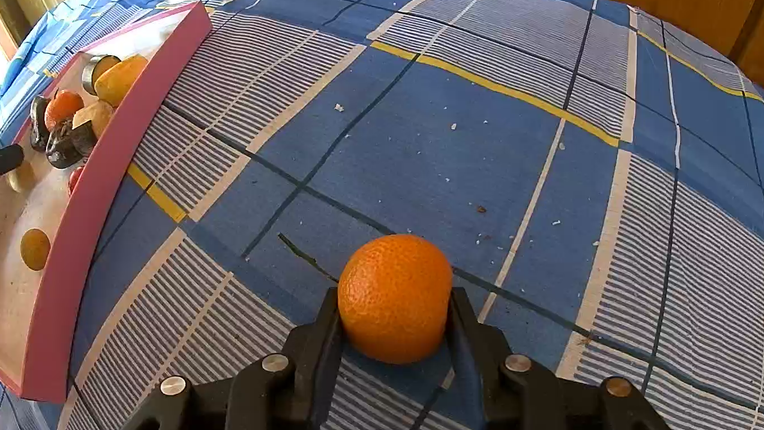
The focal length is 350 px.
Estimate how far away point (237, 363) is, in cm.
11.3
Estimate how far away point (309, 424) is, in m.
0.063
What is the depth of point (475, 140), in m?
0.167
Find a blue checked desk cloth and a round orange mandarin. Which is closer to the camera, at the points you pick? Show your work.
Blue checked desk cloth: at (459, 126), depth ≈ 17.2 cm
Round orange mandarin: at (394, 297), depth ≈ 9.5 cm
Compare the depths: 9.5 < 17.2
Closer to the camera: round orange mandarin
